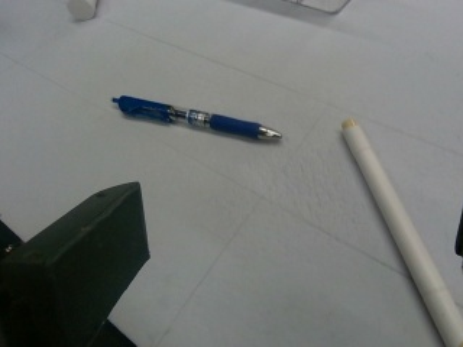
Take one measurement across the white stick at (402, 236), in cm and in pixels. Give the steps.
Actual span ≈ 1.4 cm
Opposite edges: (393, 241), (415, 230)
Span in the image = √((415 − 393)² + (241 − 230)²) = 25 px
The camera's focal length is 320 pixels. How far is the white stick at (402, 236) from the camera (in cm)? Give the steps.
Distance from the camera = focal length × actual span ÷ span in the image = 320 × 1.4 ÷ 25 = 17.9 cm
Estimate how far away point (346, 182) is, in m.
0.207
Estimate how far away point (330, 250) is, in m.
0.186
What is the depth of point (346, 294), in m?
0.172
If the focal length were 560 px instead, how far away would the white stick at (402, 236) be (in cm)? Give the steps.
Distance from the camera = focal length × actual span ÷ span in the image = 560 × 1.4 ÷ 25 = 31.4 cm
